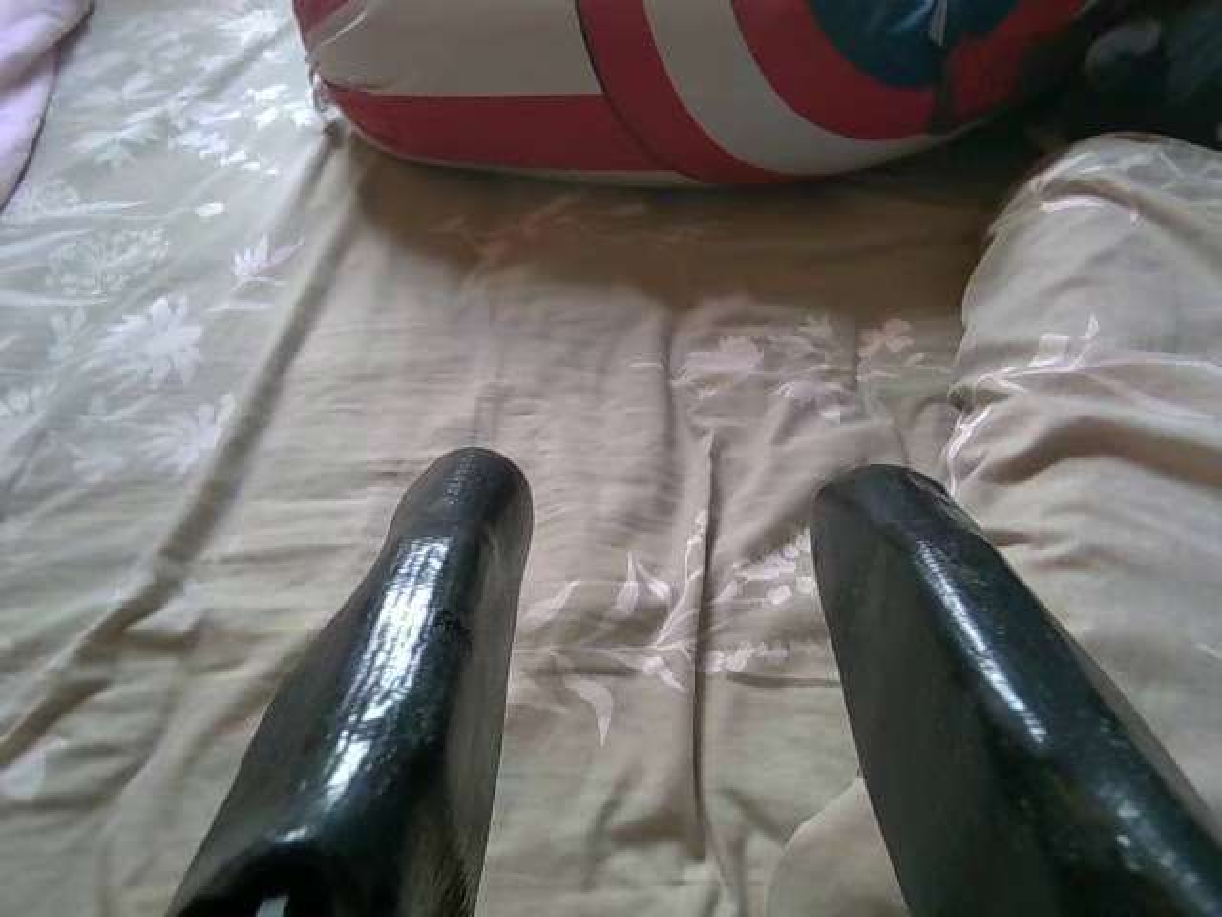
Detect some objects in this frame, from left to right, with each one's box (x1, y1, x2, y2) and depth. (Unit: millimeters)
1. red striped pillow: [296, 0, 1127, 183], 544 mm
2. dark blue fabric item: [1050, 0, 1222, 149], 520 mm

